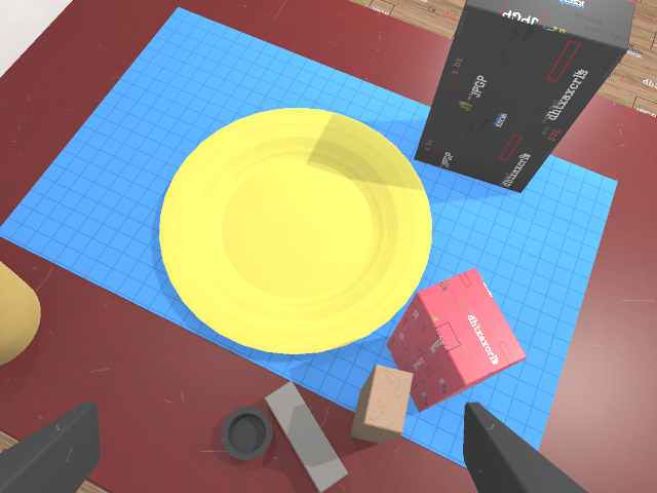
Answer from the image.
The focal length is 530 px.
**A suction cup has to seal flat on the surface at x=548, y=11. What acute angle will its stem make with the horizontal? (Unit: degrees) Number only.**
90

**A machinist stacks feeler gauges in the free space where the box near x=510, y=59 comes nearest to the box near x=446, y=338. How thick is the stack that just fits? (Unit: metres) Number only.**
0.153

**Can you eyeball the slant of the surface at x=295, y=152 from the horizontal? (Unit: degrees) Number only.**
19

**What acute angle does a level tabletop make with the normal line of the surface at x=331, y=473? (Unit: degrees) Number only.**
90

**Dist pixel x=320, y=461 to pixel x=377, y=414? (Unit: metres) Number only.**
0.096

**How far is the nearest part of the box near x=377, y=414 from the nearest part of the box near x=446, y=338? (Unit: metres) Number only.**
0.017

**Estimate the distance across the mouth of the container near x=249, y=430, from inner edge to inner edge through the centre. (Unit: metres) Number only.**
0.028

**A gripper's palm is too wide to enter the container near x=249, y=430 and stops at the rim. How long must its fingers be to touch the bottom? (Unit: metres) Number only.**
0.014

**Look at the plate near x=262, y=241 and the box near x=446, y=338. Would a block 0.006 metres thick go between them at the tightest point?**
yes

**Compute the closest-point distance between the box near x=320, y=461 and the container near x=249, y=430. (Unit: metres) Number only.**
0.005

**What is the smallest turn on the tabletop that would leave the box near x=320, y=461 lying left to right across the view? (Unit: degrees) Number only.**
57

